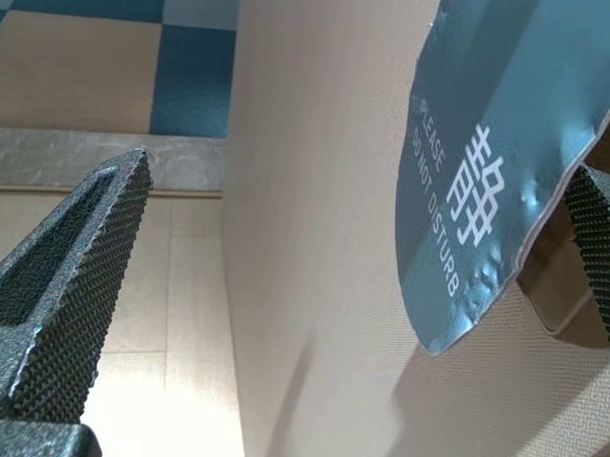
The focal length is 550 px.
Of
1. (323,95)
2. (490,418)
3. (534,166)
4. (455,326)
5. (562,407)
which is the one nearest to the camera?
(534,166)

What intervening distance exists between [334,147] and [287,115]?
18.4cm

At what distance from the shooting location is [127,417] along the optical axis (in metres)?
1.01

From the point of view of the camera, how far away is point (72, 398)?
0.08 metres

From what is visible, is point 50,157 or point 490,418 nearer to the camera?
point 490,418

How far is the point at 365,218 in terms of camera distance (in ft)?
1.16

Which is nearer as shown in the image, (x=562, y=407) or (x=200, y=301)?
(x=562, y=407)

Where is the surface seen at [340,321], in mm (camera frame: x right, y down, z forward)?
(26, 68, 407)

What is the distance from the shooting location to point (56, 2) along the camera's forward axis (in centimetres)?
223.8

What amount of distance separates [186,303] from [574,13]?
3.791 feet

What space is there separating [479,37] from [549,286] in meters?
0.08

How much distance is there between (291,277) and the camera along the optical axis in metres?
0.57

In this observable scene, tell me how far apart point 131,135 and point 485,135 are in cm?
161.2

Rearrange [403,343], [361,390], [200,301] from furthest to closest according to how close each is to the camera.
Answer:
1. [200,301]
2. [361,390]
3. [403,343]

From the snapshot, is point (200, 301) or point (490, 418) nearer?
point (490, 418)

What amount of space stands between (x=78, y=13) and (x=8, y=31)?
0.29 m

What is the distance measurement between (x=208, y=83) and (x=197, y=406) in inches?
48.31

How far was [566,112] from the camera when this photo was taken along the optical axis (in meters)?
0.10

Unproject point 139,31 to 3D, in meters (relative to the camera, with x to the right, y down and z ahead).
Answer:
(-0.656, -0.780, 2.126)

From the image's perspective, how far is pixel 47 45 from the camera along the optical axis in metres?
1.97

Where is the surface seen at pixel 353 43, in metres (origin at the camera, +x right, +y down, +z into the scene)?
(0.033, -0.127, 0.370)

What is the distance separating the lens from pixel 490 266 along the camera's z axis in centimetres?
12.6

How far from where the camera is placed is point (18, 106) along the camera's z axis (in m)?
1.69
